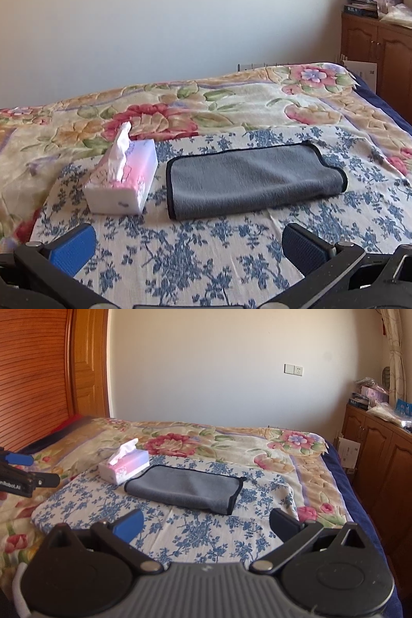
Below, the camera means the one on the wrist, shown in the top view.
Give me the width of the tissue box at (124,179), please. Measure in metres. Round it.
Around 0.10 metres.
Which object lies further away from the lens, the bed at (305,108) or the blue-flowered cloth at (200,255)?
The bed.
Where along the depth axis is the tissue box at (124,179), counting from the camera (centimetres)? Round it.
Around 43 centimetres.
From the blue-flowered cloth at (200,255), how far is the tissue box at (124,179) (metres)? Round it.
Around 0.16 metres.
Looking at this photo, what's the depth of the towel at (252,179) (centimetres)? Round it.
Around 48 centimetres.
